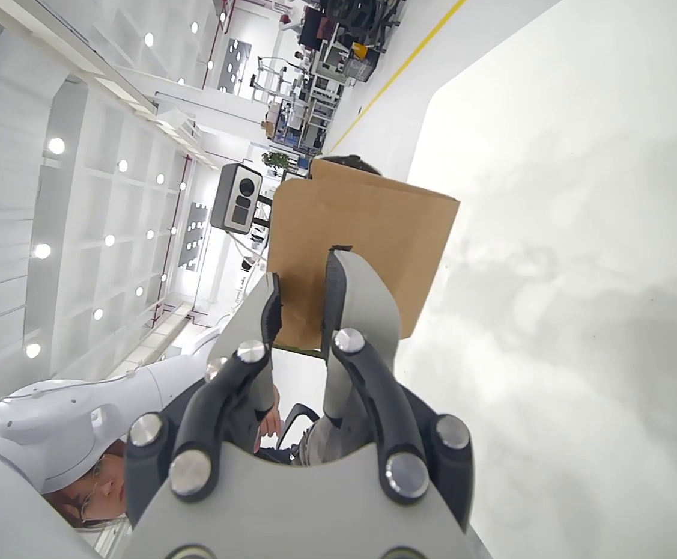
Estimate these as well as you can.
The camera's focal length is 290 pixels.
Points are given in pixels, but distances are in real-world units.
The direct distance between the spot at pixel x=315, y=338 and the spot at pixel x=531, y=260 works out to 0.276 m.
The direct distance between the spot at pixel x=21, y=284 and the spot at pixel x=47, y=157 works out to 1.747 m.
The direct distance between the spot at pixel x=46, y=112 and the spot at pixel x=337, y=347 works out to 5.189 m.
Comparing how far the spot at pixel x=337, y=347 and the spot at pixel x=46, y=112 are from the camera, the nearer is the spot at pixel x=337, y=347.
